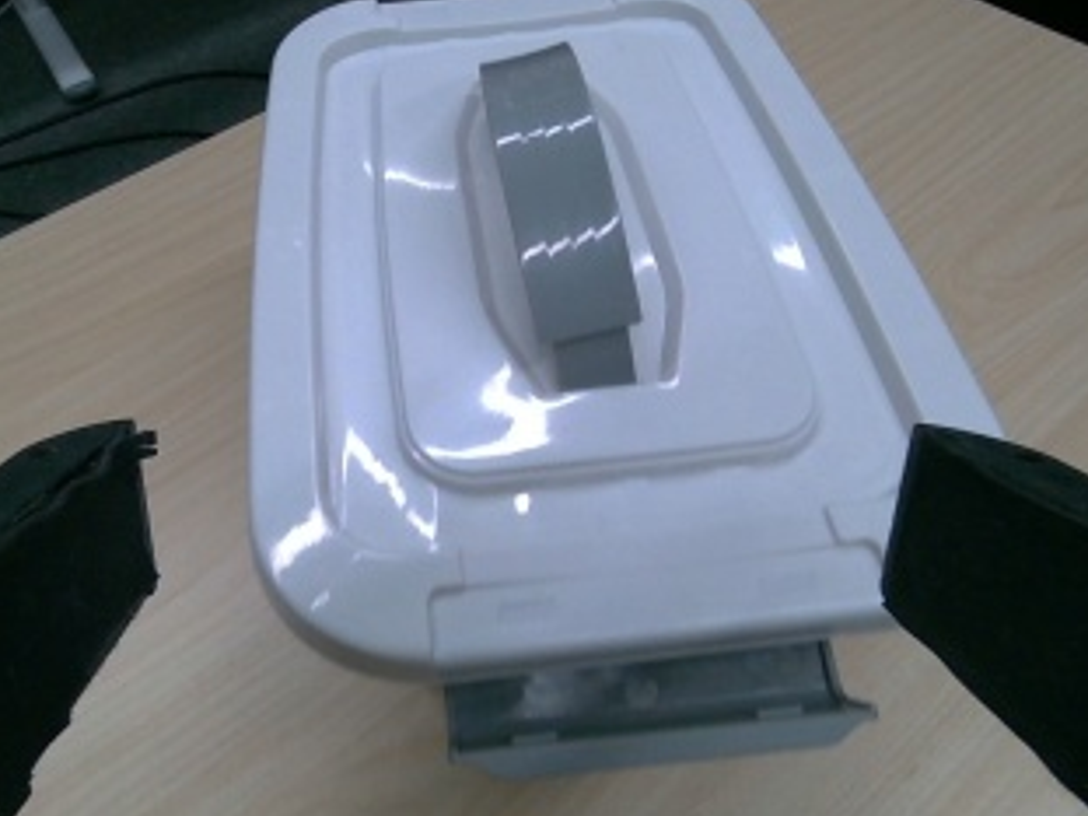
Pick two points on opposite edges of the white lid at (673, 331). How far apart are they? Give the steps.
Real size ≈ 17.2 cm
Endpoints: (252, 341), (941, 325)
Size in the image = √((941 - 252)² + (341 - 325)²) = 689 px
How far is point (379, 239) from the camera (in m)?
0.217
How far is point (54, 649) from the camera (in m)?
0.069
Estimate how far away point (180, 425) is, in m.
0.340
